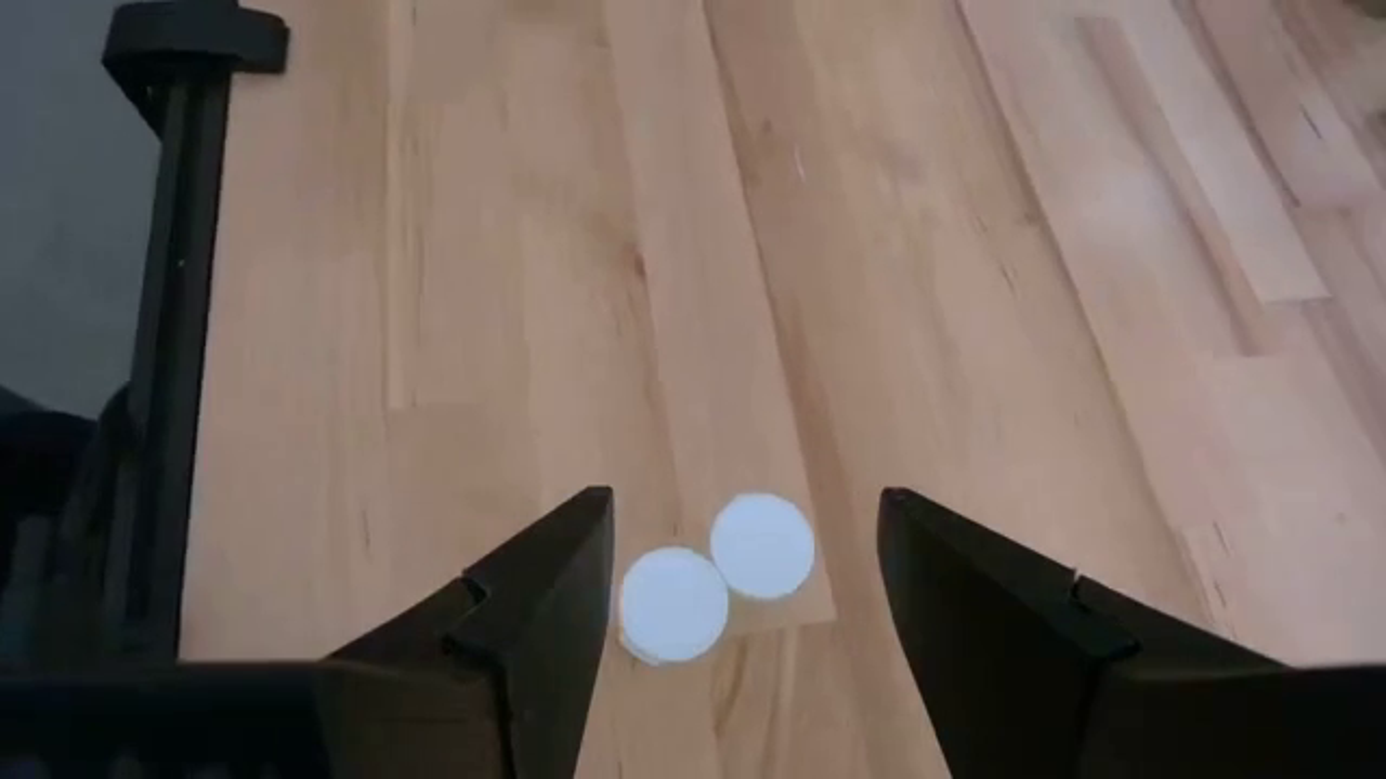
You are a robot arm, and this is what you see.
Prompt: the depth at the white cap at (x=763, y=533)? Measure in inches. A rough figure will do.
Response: 7 inches

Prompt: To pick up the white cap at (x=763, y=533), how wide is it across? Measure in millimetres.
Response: 26 millimetres

